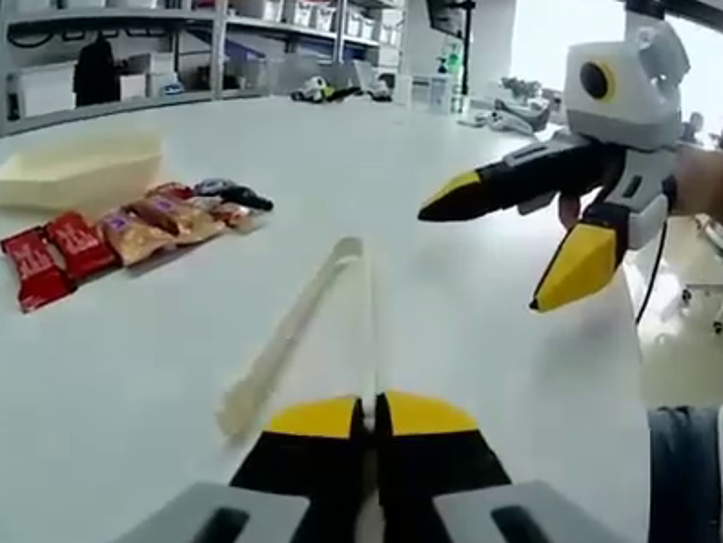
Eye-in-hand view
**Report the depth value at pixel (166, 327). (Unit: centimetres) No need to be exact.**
Depth: 16 centimetres.

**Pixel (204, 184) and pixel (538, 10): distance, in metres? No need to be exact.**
Approximately 5.84 metres.

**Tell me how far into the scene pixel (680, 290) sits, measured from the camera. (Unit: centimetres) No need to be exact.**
Maybe 172 centimetres.

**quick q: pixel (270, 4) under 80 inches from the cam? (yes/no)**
No

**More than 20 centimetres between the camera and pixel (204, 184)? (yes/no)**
Yes

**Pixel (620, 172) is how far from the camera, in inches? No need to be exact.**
It's about 8 inches away.

